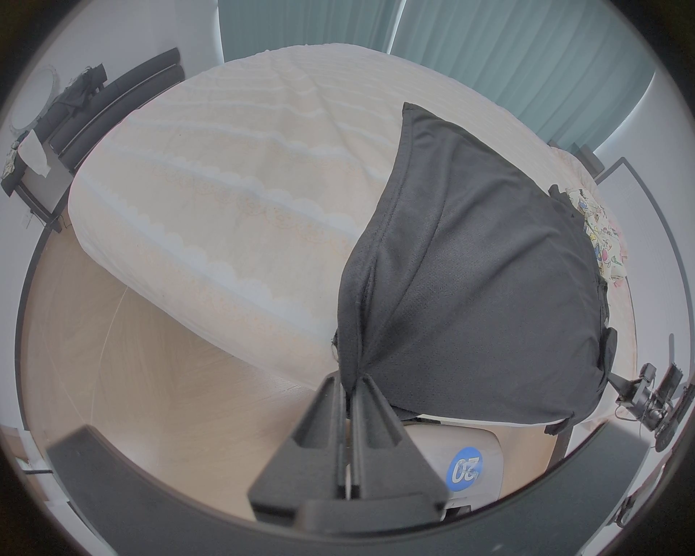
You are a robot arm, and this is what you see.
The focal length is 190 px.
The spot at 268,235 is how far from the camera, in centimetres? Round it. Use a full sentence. From the lens, the spot at 268,235 is about 13 cm away.
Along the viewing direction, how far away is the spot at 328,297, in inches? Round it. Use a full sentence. Seen from the camera, the spot at 328,297 lies at a depth of 5 in.
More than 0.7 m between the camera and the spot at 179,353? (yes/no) No
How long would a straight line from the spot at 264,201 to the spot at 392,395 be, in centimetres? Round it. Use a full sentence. The spot at 392,395 lies at a distance from the spot at 264,201 of about 17 cm.
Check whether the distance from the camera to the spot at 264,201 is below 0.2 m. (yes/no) Yes
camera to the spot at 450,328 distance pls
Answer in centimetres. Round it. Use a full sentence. From the viewpoint of this photo, the spot at 450,328 is 13 cm away.
